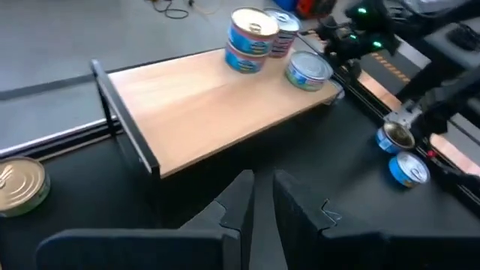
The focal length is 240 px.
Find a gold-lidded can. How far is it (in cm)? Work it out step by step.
Location: (18, 187)
Edge pixels: (25, 157), (25, 212)
Apparent span = 212 - 157 = 55 px
Actual span ~ 8.7 cm
Distance from the camera = focal length * actual span / apparent span = 240 * 8.7 / 55 = 38.0 cm
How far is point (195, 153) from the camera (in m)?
0.331
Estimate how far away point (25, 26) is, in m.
1.717
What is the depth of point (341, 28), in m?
0.598
